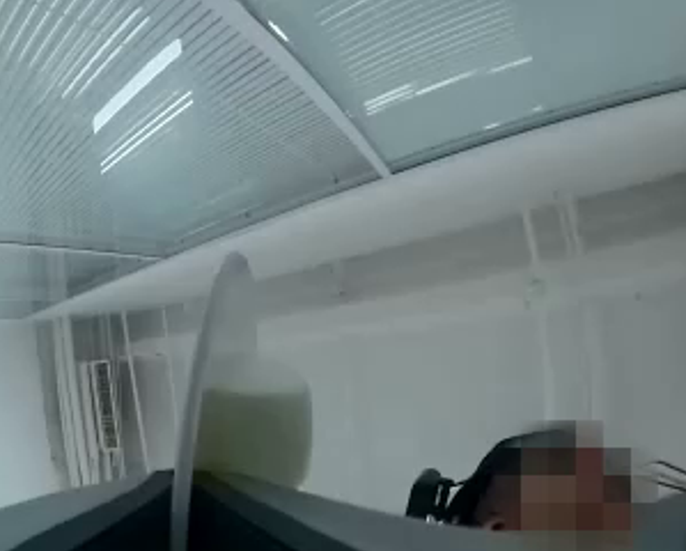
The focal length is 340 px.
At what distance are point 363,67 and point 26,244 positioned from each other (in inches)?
46.10

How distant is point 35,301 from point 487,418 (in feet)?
9.985

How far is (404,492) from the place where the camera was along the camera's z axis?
2168mm

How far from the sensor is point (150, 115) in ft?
1.961

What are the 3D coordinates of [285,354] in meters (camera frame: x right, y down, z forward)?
(-0.389, 0.568, 2.462)

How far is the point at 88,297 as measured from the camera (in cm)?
188.6

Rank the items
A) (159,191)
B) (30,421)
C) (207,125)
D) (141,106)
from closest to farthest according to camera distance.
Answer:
1. (141,106)
2. (207,125)
3. (159,191)
4. (30,421)

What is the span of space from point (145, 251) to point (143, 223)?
332 millimetres

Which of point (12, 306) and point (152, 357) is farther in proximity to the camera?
point (152, 357)

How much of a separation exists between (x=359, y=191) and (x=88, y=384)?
269.3 cm

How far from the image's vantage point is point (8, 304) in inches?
59.74

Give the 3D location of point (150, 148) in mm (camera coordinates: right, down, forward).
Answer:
(-419, -313, 698)

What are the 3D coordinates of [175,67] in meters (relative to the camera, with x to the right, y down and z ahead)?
(-0.255, -0.373, 0.511)

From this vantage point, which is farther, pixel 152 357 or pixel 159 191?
pixel 152 357

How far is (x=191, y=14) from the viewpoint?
42.5 centimetres

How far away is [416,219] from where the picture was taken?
1.805 metres

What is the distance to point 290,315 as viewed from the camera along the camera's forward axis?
248.7 cm

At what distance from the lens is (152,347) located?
2700mm

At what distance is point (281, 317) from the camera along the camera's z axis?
8.224 ft

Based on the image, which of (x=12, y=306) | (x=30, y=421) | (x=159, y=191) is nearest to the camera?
(x=159, y=191)

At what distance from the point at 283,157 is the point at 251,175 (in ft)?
0.392

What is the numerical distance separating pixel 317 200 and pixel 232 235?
1.269ft

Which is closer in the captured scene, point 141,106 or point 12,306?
point 141,106
